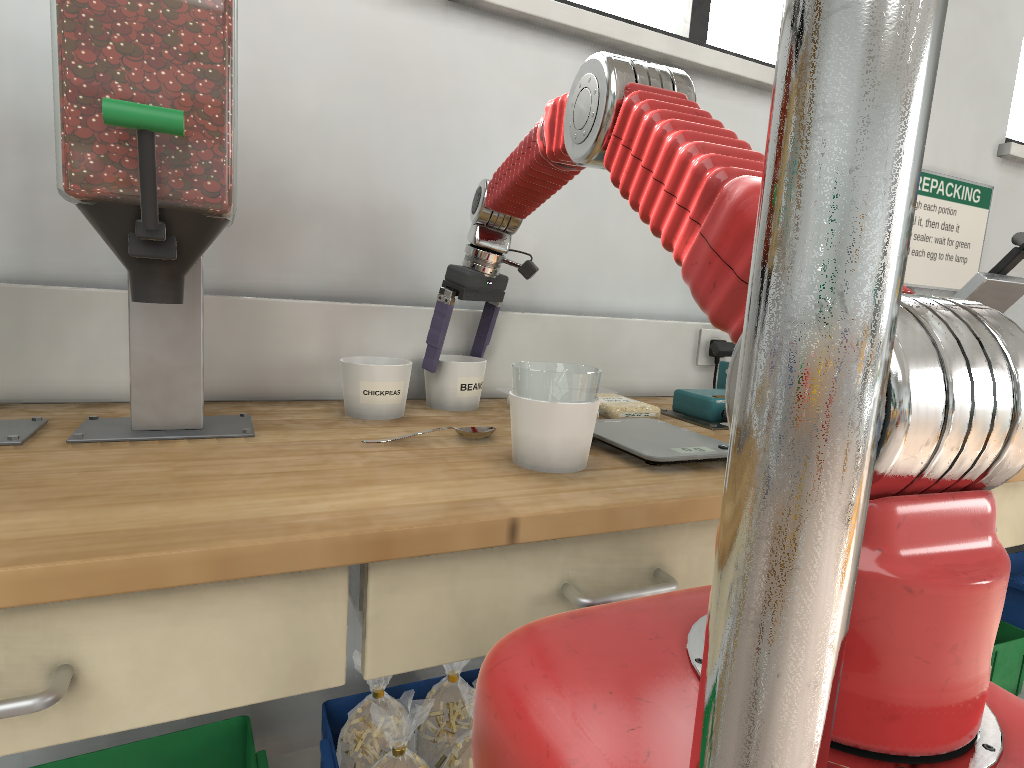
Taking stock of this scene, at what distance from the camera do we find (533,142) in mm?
786

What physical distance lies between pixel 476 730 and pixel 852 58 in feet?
1.312

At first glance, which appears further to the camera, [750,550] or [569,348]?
[569,348]

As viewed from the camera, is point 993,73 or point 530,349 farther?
point 993,73

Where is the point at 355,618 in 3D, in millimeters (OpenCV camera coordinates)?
(-303, 454, 1185)

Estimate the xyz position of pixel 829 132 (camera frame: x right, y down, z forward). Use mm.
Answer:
(99, -79, 191)

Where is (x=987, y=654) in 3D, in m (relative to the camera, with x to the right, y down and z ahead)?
(0.250, 0.142, 0.323)

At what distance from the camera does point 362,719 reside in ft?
3.111

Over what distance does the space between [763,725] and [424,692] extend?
100.9 centimetres

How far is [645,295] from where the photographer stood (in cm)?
135.3

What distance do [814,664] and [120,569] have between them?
1.475 ft

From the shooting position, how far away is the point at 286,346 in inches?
40.03

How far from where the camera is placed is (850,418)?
0.200 meters

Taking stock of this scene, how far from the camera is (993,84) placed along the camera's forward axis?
1.750 meters

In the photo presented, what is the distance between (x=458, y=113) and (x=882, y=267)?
104.8 centimetres

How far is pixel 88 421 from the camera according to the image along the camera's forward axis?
78.9 cm

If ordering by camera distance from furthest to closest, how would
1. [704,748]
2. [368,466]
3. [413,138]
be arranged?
[413,138] → [368,466] → [704,748]

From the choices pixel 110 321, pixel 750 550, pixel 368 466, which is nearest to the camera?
pixel 750 550

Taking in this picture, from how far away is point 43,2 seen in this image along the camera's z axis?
2.773 ft

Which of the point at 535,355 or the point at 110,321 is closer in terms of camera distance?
the point at 110,321

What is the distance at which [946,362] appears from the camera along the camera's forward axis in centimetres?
30.2

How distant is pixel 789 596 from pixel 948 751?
0.684 ft

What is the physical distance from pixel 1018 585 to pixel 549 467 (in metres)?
1.725
